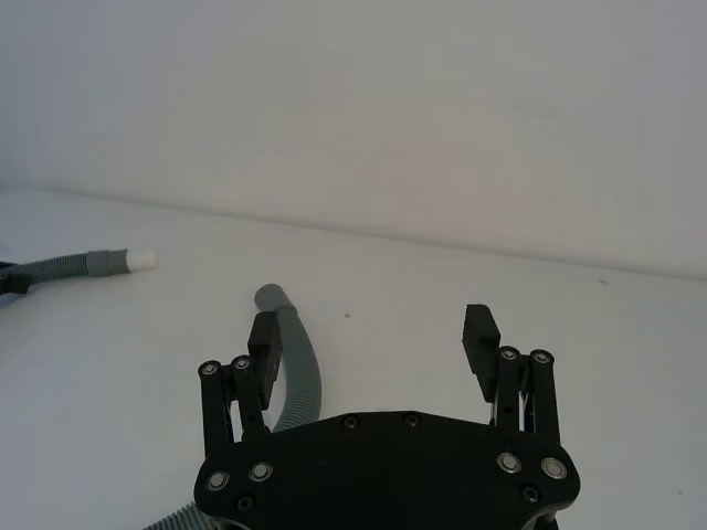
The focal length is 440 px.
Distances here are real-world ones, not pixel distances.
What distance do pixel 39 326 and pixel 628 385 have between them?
47.0 centimetres

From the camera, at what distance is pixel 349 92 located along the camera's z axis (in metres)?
0.41

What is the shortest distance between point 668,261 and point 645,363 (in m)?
0.14

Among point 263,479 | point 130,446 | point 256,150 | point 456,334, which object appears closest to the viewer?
point 263,479

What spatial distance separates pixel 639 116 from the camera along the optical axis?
1.140ft

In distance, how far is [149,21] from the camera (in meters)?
0.42

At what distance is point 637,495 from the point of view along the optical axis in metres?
0.24

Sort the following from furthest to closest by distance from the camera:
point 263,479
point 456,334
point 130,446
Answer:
point 456,334, point 130,446, point 263,479

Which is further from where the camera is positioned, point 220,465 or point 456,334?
point 456,334

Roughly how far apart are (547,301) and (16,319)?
1.530 feet

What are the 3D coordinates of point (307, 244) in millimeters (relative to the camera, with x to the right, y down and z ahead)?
(-52, -22, 476)

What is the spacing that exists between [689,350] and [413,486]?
33.8cm

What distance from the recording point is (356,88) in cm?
40.2

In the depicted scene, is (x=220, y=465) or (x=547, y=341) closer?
(x=220, y=465)

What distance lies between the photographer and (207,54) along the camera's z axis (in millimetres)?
427

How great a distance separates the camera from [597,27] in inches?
12.70

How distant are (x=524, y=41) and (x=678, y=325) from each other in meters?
0.27

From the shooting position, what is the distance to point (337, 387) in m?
0.31

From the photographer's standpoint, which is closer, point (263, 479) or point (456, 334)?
point (263, 479)

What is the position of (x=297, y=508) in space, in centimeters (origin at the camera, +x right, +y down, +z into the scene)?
(-1.3, 5.4, 9.6)

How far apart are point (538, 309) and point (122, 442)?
331 mm

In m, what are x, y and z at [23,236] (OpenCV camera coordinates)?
(-0.389, -0.033, 0.503)

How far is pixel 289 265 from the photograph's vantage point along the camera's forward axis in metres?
0.45
